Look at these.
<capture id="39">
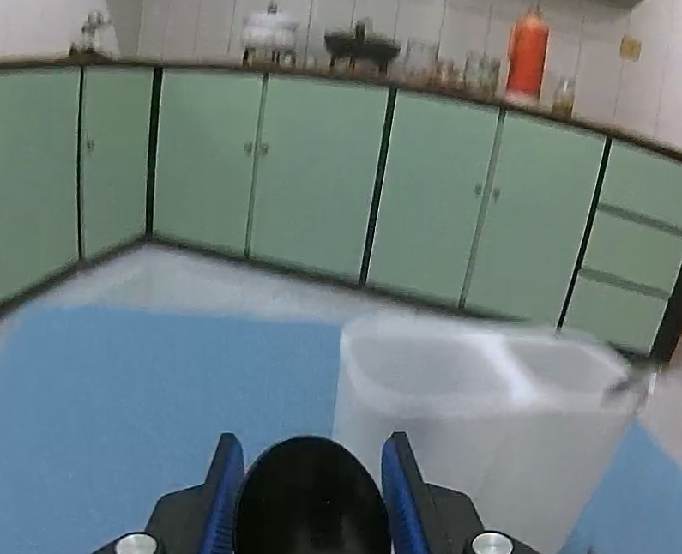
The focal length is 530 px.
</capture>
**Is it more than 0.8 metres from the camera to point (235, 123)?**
Yes.

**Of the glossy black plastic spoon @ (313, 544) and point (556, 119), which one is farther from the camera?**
Point (556, 119).

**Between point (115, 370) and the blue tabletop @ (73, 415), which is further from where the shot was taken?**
Point (115, 370).

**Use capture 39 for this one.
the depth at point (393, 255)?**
1.84 metres.

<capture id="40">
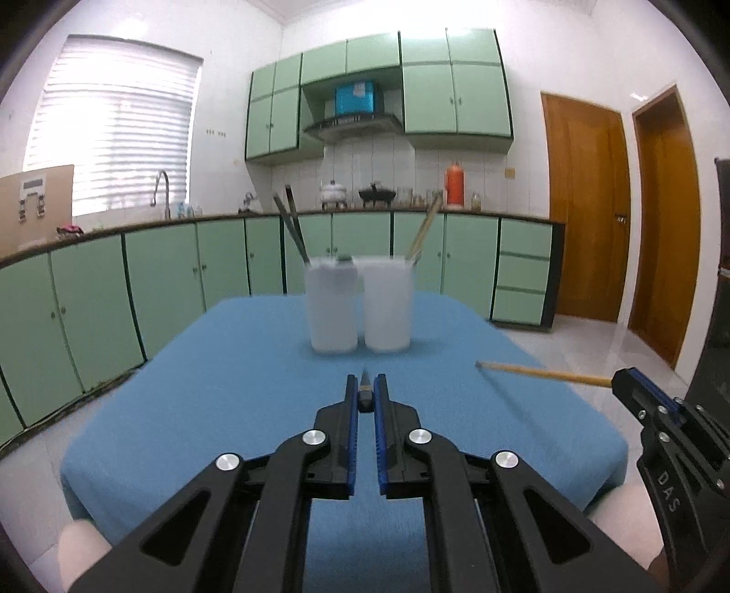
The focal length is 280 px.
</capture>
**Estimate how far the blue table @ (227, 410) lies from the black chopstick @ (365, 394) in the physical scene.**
0.21 metres.

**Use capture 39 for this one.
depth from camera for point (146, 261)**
1.95 metres.

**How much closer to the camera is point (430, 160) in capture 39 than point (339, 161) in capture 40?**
0.66 metres.

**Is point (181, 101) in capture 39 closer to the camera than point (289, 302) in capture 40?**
No.

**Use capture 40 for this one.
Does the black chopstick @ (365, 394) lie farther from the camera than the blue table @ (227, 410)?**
No.

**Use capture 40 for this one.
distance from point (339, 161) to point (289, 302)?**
2.24 metres.

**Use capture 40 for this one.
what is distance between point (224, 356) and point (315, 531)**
0.29 metres.

